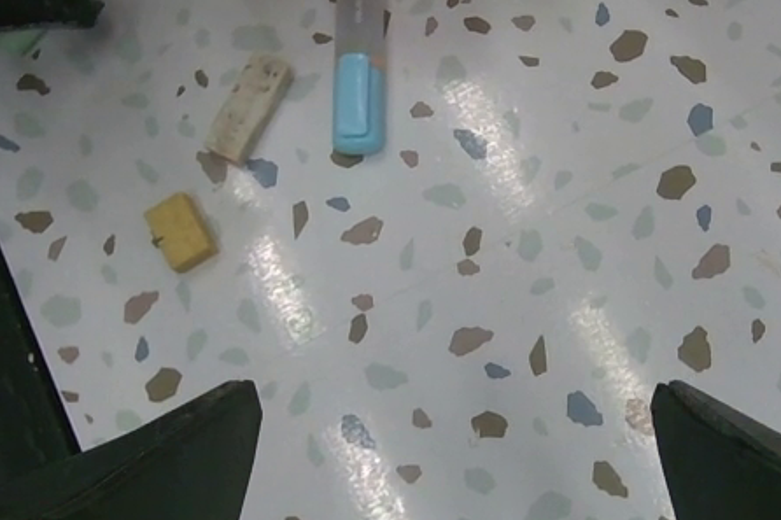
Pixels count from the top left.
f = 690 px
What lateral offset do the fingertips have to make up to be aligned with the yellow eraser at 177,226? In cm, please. Left by 13.2 cm.
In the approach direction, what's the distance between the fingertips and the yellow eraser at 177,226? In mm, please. 158 mm.
